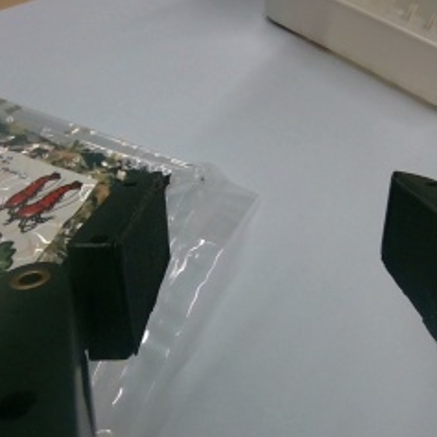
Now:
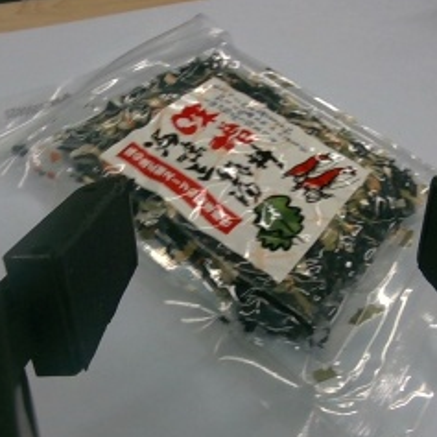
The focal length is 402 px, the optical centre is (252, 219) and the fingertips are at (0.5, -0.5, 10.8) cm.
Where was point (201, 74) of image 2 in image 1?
out of view
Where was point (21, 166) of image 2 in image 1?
out of view
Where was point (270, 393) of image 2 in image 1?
out of view
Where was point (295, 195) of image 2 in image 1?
[8, 229]
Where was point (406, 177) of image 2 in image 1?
[140, 175]
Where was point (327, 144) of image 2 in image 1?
[54, 164]
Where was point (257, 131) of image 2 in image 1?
out of view
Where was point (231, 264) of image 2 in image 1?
out of view
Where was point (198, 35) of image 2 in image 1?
out of view
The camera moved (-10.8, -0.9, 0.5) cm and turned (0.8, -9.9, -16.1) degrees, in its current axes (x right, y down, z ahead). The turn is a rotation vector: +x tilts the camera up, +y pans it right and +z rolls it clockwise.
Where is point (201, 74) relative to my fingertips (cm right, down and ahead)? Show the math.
Match in image 1: out of view, so can't triangulate
Depth: about 26.7 cm
Right of the camera = (x - centre x) * depth / focal length = (201 - 252) * 26.7 / 402 = -3.4 cm
Down from the camera = (y - centre y) * depth / focal length = (74 - 219) * 26.7 / 402 = -9.6 cm
Offset = (right, down, depth) - fingertips = (-3.4, -9.6, 26.7) - (0.5, -0.5, 10.8) = (-3.9, -9.1, 15.9) cm
Is that point where the fingertips would close? no
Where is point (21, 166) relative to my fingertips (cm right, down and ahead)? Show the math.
Match in image 1: out of view, so can't triangulate
Depth: about 20.8 cm
Right of the camera: about -12.1 cm
Down from the camera: about -2.8 cm
Offset = (right, down, depth) - fingertips = (-12.1, -2.8, 20.8) - (0.5, -0.5, 10.8) = (-12.6, -2.3, 10.0) cm
Is that point where the fingertips would close? no
